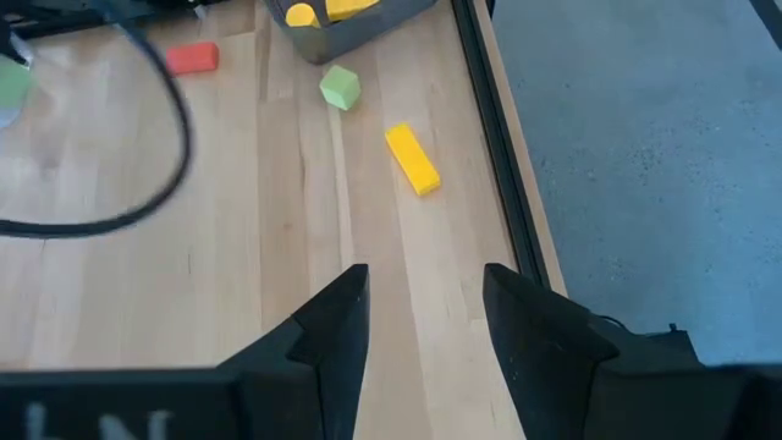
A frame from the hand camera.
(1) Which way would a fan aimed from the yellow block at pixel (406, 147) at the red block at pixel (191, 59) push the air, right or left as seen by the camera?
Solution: left
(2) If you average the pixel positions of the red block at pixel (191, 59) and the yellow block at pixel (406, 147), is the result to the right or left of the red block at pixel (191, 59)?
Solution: right
